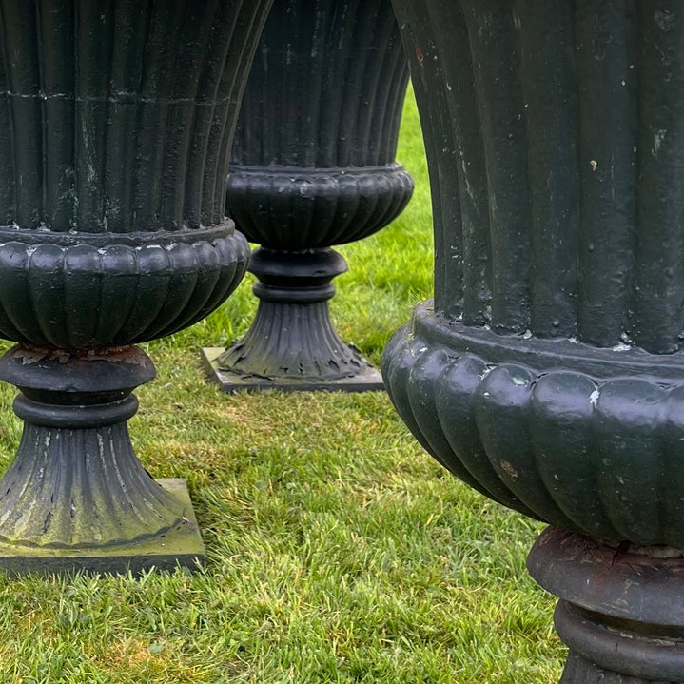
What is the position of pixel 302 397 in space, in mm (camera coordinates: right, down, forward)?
(-126, 176, 3757)

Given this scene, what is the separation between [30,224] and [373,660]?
3.33 feet

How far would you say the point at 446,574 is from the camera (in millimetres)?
2448

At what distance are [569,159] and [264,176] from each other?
2.41m

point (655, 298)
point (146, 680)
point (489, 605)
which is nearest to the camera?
point (655, 298)

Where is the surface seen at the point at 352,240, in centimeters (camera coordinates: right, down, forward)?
(3, -33, 381)

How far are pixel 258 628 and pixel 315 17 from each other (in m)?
1.97

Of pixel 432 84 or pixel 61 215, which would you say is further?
pixel 61 215

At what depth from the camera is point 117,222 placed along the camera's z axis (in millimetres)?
2218

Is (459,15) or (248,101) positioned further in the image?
(248,101)

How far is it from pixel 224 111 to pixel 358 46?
4.14 feet

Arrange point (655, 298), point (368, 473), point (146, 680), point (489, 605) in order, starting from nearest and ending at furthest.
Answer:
point (655, 298)
point (146, 680)
point (489, 605)
point (368, 473)

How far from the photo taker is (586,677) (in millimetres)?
1562

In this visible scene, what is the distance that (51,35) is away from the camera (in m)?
2.07

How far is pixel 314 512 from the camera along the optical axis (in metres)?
2.74

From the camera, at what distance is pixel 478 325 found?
4.55ft

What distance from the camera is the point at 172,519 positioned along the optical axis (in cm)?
252

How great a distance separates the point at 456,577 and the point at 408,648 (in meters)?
0.34

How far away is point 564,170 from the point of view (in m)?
1.26

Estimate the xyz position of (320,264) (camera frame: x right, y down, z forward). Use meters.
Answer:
(-0.08, -0.26, 3.94)

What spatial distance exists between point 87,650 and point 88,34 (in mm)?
1093

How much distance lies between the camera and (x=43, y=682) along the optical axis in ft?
6.24

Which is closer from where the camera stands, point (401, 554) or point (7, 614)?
point (7, 614)
